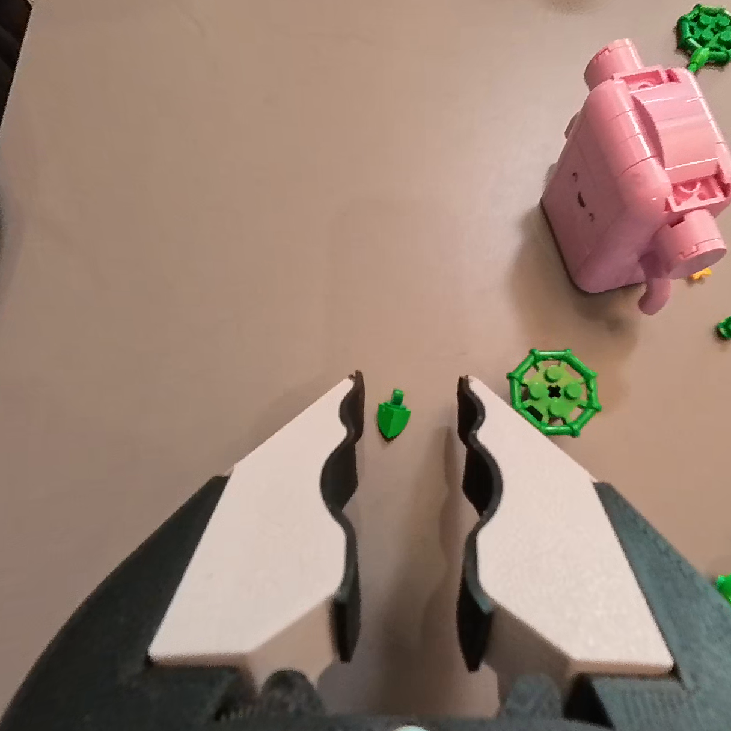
nearest pick (the counter at (x=242, y=159), point (x=494, y=588)) ... point (x=494, y=588)
depth reading for point (x=579, y=670) (inches) ... 2.2
camera range to point (x=103, y=350) (inches) ... 6.9
